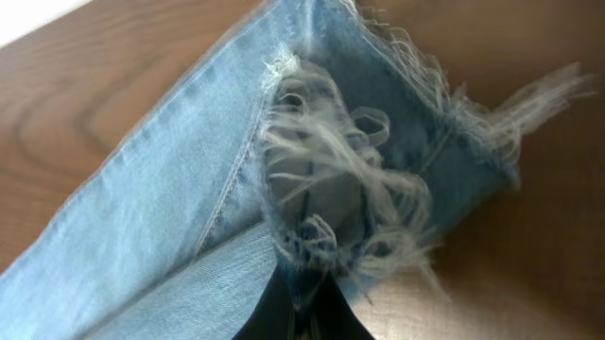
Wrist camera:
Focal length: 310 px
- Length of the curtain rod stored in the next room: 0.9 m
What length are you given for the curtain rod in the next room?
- 0.9 m
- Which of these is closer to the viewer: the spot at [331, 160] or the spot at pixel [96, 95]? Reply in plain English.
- The spot at [331, 160] sits closer.
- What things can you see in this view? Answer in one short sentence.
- I can see a piece of blue denim-like fabric with pale loose threads, a brown wood-grain surface, and dark gripper tips at the bottom edge.
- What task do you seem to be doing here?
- Handling or folding a piece of cloth
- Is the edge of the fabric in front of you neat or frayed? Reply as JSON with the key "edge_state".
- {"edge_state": "frayed"}
